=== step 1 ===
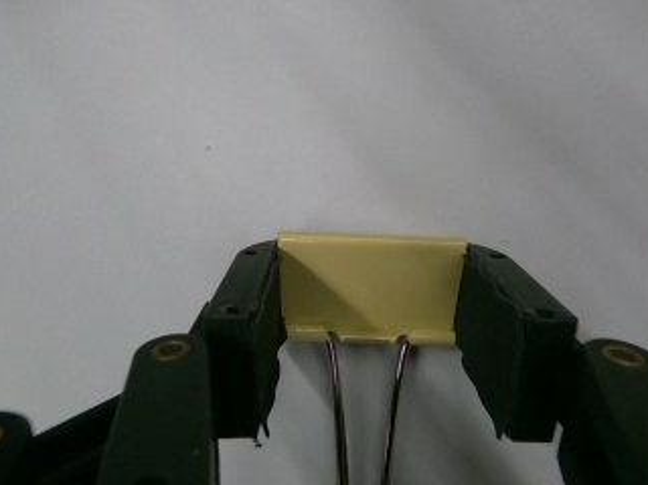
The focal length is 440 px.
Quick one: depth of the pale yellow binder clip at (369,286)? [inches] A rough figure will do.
~3 inches
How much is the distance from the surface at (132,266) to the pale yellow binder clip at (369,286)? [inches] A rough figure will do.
~3 inches
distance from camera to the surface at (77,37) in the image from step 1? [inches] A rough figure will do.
~6 inches
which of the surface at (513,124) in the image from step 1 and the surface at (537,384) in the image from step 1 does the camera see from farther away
the surface at (513,124) in the image from step 1
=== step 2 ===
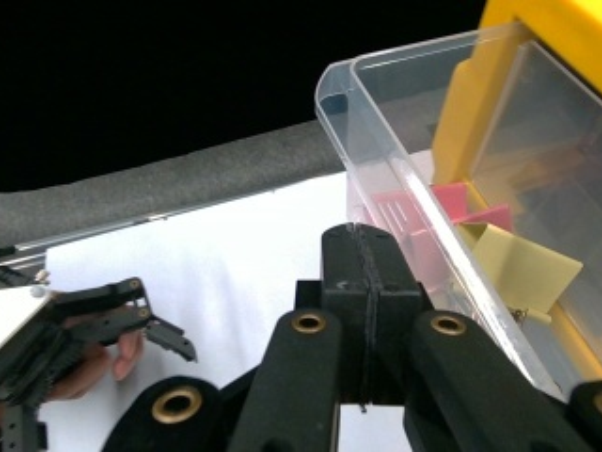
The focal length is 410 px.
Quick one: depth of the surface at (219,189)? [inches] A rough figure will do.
~50 inches
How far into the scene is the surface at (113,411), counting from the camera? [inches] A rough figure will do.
~14 inches
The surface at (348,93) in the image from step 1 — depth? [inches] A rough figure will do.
~5 inches
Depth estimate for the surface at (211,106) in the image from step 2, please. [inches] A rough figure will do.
~44 inches
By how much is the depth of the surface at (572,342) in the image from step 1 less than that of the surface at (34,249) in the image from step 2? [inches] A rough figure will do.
44 inches
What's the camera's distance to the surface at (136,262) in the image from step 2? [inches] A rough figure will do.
~17 inches
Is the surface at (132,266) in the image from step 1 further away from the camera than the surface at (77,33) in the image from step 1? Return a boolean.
false
